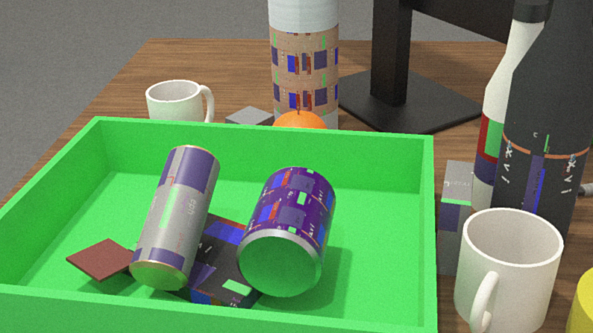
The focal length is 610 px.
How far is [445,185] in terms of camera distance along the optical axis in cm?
56.5

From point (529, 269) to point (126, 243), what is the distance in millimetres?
398

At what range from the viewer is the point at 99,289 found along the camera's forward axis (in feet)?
1.90

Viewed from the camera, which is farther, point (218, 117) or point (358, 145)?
point (218, 117)

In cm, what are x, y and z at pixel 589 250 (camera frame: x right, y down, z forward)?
(29.8, 8.6, 61.0)

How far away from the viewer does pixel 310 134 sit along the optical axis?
27.09 inches

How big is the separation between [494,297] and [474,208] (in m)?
0.19

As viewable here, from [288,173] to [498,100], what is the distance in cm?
22.1

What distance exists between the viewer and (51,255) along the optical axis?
626 millimetres

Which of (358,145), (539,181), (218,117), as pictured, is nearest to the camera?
(539,181)

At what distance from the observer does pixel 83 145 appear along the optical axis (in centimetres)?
69.8

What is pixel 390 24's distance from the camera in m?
0.83

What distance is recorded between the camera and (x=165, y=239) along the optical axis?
1.743ft

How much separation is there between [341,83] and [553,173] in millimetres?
480

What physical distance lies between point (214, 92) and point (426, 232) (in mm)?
537

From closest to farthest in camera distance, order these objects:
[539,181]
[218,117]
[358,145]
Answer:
[539,181] → [358,145] → [218,117]

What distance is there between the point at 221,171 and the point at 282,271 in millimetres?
252

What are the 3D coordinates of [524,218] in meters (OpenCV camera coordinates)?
(0.204, 0.047, 0.538)

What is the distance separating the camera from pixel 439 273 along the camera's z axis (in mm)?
586

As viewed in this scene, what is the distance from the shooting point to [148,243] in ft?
1.74

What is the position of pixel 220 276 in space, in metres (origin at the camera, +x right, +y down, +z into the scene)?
(-0.070, 0.102, 0.560)

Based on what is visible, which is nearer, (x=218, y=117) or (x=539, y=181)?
(x=539, y=181)
